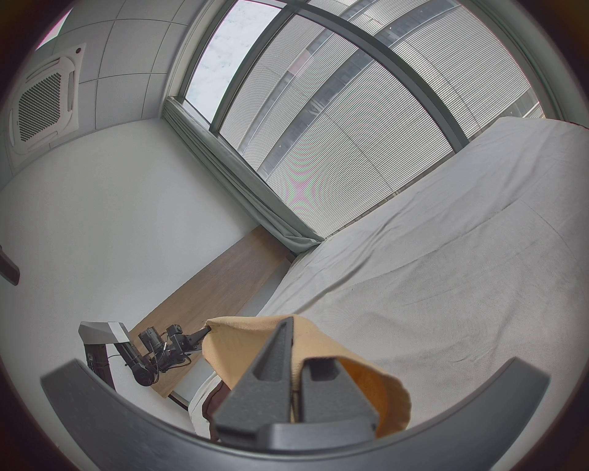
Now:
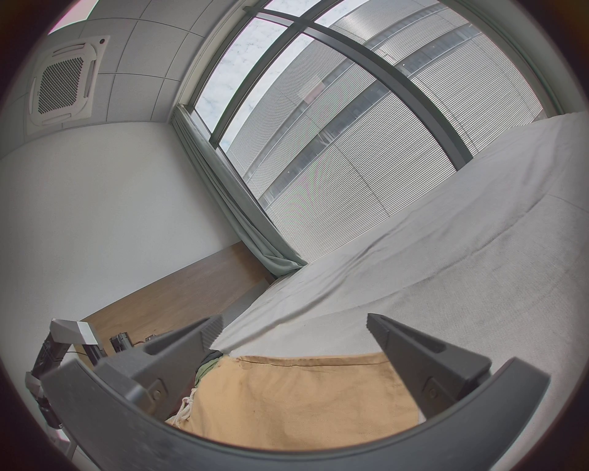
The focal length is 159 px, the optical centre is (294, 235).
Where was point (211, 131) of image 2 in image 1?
[209, 120]
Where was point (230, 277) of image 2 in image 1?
[256, 260]
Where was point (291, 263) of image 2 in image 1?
[310, 240]
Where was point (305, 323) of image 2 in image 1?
[350, 288]
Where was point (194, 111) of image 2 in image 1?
[186, 102]
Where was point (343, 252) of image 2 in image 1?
[360, 228]
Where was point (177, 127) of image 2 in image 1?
[172, 120]
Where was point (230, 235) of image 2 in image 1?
[248, 222]
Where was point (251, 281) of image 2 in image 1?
[275, 261]
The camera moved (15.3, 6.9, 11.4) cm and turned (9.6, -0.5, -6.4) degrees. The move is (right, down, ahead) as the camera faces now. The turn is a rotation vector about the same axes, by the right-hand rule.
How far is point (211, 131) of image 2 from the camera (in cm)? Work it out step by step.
Match in image 1: (209, 120)
Lens distortion: too large to triangulate
Depth by eye ≈ 152.1 cm
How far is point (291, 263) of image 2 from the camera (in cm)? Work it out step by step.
Match in image 1: (310, 240)
Lens distortion: small
With the camera's turn undone = (310, 240) rotated by (-9.6, 0.5, 6.4) degrees = (310, 269)
Disparity in x = 310 − 291 = 19 px
Pixels from centre = 310 − 294 = 16 px
Depth = (focal length × move right − pixels from centre × move ahead) / disparity = (159 × 15.3 − 16 × 11.4) / 19 = (2432.7 − 182.4) / 19 = 2250.3 / 19 = 118.4 cm
